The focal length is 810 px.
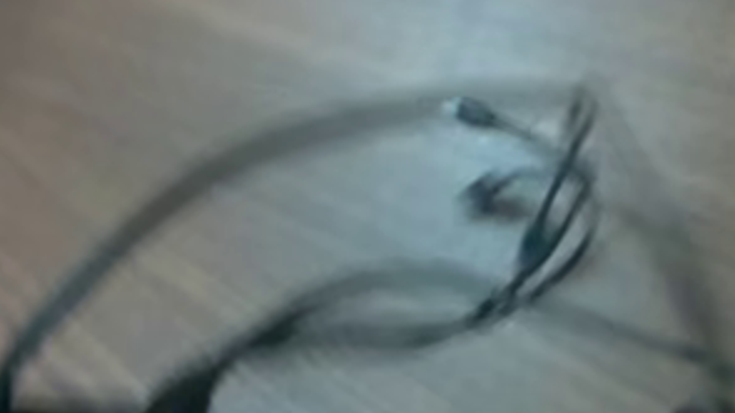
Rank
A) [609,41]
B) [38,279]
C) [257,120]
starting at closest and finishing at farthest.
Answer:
[609,41] → [257,120] → [38,279]

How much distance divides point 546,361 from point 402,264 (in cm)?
9.2

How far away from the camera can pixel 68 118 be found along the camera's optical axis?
23.23 inches

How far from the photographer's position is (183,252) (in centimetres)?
49.9

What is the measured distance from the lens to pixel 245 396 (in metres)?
0.449

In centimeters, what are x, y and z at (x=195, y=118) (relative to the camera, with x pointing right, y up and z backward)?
(-10.0, 5.3, -51.8)

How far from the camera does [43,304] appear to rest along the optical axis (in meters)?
0.563

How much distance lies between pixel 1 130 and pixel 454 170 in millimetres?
379

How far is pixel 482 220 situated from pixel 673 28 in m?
0.126

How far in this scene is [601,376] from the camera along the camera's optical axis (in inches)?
13.17

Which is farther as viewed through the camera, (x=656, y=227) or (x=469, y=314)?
(x=469, y=314)

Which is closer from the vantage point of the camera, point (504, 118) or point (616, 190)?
point (616, 190)

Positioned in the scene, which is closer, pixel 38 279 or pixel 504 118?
pixel 504 118

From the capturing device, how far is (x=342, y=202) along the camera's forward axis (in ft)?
1.437

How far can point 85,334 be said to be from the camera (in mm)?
533

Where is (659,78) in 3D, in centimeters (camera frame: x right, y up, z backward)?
(13.0, 5.8, -34.7)

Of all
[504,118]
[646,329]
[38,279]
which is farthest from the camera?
[38,279]

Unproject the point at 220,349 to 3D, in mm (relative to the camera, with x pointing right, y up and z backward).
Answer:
(-78, -79, -466)

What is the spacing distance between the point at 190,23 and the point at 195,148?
0.279ft

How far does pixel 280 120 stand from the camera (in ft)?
1.563

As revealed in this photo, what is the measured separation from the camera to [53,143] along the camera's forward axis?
59.4cm

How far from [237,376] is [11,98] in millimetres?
307

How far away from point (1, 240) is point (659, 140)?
1.504 ft
